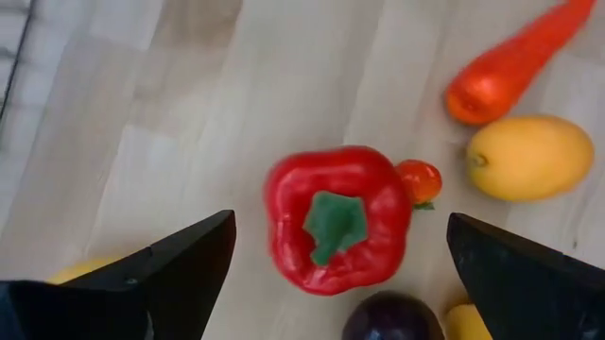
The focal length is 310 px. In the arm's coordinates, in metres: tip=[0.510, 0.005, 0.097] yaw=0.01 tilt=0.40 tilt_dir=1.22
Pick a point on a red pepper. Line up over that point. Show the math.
Red pepper: at (338, 203)
Where the gripper would land: (318, 216)
Gap right in the picture ≈ 0.009 m
Gap up in the picture ≈ 0.006 m
Picture right, in the arm's axes = (cos(yaw), sin(yaw)) = (cos(0.01), sin(0.01)) = (1.000, 0.010)
Picture up, in the arm's axes = (-sin(yaw), cos(yaw)) = (-0.010, 1.000)
Move = gap right × picture right + gap up × picture up = 0.009 × (1.000, 0.010) + 0.006 × (-0.010, 1.000) = (0.009, 0.006) m
Target = tip + move = (0.510, 0.005) + (0.009, 0.006) = (0.519, 0.011) m
Distance to move = √(0.009² + 0.006²) = 0.011 m
Lined up to begin with (within 0.02 m)? 0.011 < 0.02, so yes
